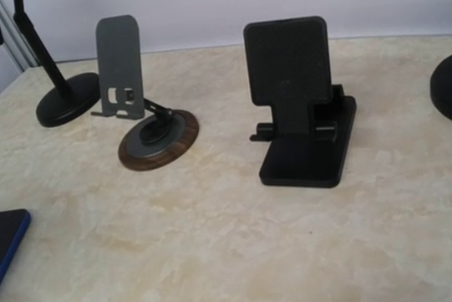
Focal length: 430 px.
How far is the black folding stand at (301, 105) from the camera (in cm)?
34.3
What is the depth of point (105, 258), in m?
0.35
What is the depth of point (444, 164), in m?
0.33
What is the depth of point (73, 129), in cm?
53.6
